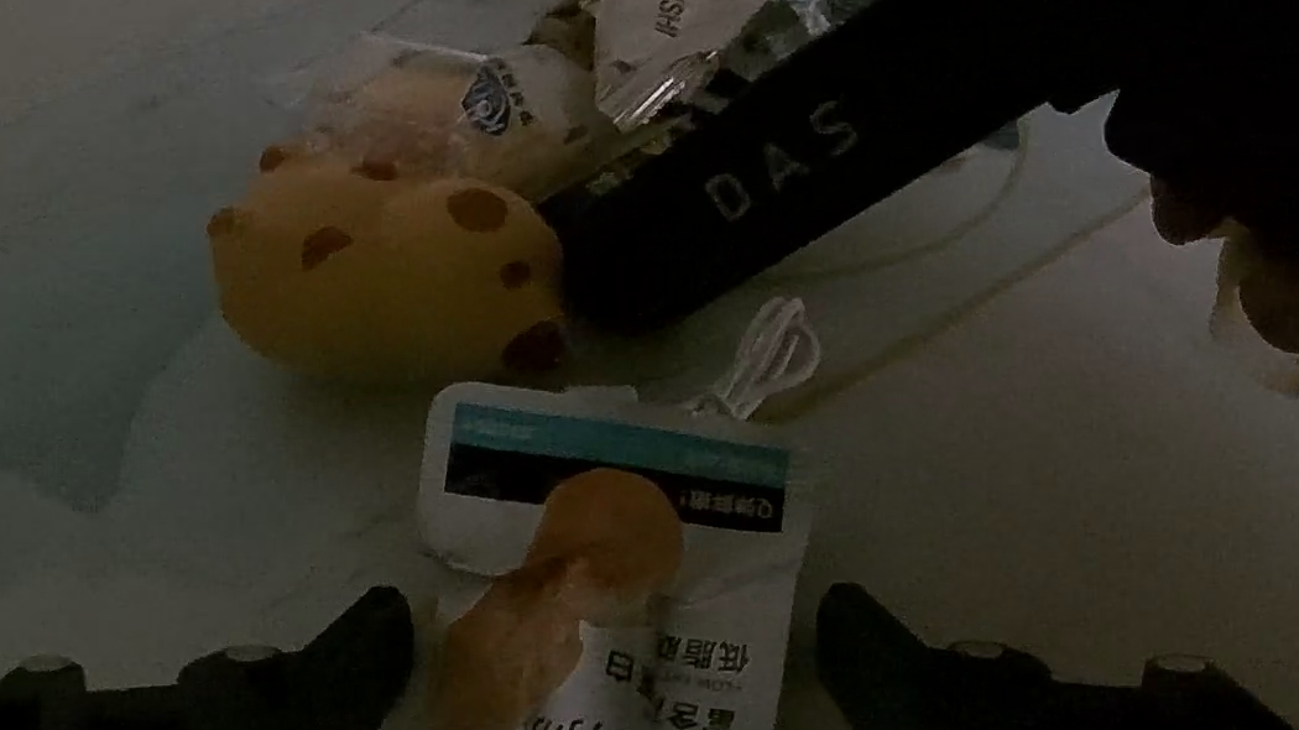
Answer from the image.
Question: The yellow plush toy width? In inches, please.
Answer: 1.6

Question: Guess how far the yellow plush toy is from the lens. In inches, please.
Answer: 6.6

